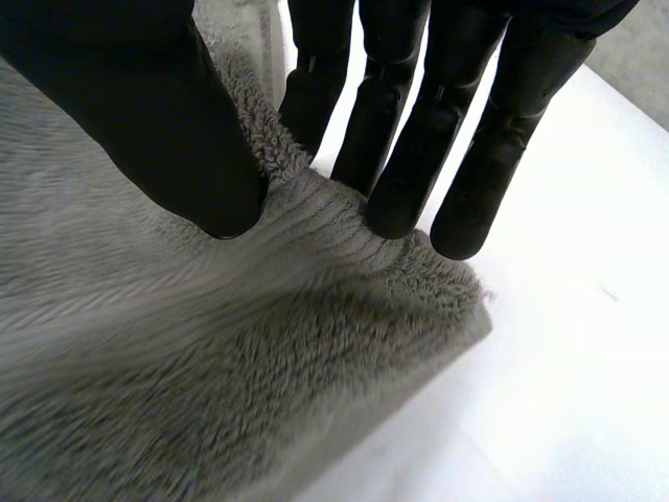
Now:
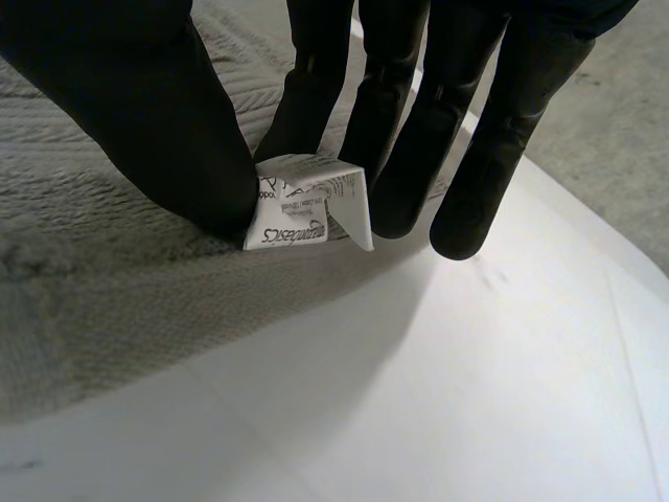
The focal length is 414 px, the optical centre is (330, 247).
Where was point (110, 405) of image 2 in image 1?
[403, 416]
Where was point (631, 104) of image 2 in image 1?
out of view
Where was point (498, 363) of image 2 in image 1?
[625, 395]
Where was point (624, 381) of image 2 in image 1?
out of view
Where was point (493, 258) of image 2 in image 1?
[632, 295]
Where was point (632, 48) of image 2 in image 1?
out of view
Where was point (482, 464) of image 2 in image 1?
[605, 470]
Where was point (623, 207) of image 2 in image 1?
out of view
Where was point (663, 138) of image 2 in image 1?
out of view
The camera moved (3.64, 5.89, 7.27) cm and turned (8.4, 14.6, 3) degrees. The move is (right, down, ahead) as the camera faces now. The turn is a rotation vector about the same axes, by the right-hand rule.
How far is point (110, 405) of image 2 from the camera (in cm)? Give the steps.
Same point in image 1: (403, 416)
Lens distortion: small
Corrected for the turn = (403, 416) rotated by (-8.4, -14.6, -3) degrees = (309, 487)
Parallax in x = 309 - 110 = 199 px
Pixels from centre = 309 - 330 = -21 px
Depth = (focal length * move right - pixels from centre * move ahead) / parallax = (414 * 3.64 - (-21) * 7.27) / 199 = (1506.96 - (-152.67)) / 199 = 1659.63 / 199 = 8.3 cm
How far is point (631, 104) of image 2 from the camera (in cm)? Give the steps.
Same point in image 1: out of view, so can't triangulate
Estimated depth: about 46.8 cm
